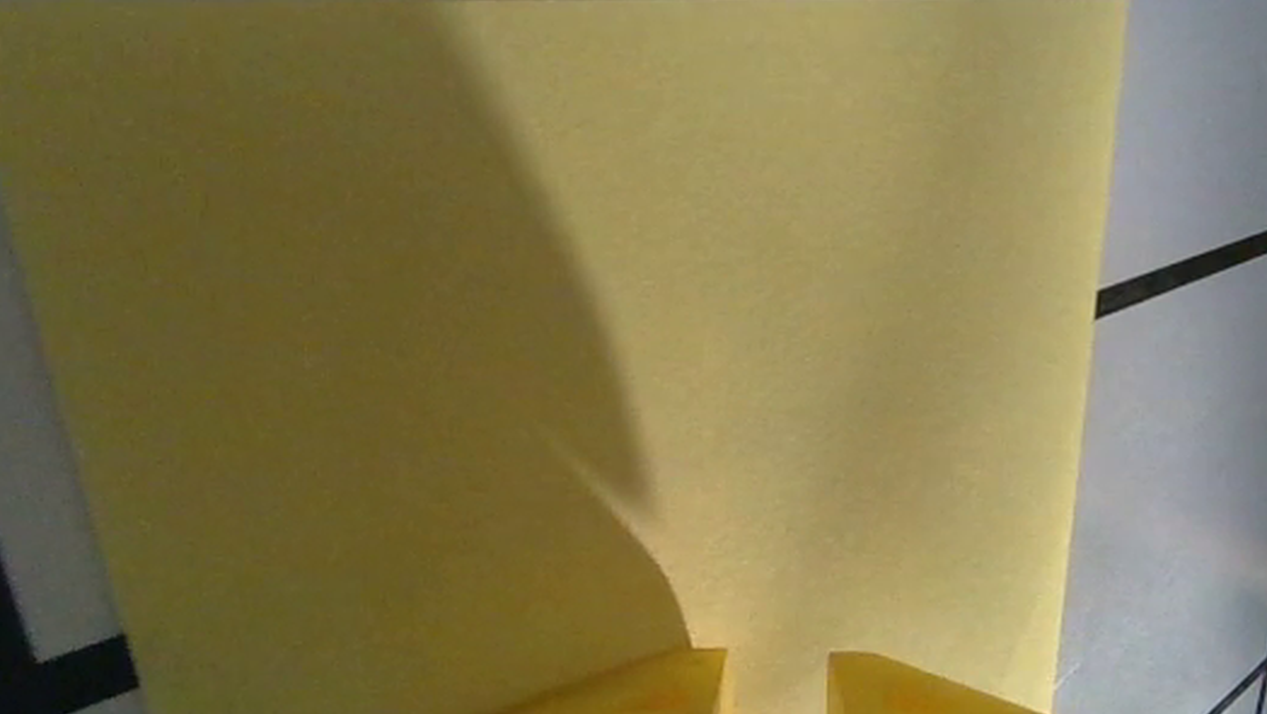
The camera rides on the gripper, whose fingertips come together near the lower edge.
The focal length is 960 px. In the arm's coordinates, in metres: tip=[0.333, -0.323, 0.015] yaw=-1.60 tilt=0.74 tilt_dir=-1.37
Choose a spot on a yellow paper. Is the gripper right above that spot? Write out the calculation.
Yellow paper: at (484, 330)
Spot straight below the gripper: (755, 680)
Offset right in the image ≈ -0.025 m
Offset up in the image ≈ 0.041 m
Image right, in the arm's axes = (cos(yaw), sin(yaw)) = (cos(-1.60), sin(-1.60)) = (-0.029, -1.000)
Image up, in the arm's axes = (-sin(yaw), cos(yaw)) = (1.000, -0.029)
Move = offset right × image right + offset up × image up = -0.025 × (-0.029, -1.000) + 0.041 × (1.000, -0.029) = (0.042, 0.024) m
Goal = tip + move = (0.333, -0.323) + (0.042, 0.024) = (0.375, -0.299) m
Distance to move = √(0.042² + 0.024²) = 0.048 m
Lined up (within 0.02 m)? 0.048 ≥ 0.02, so no
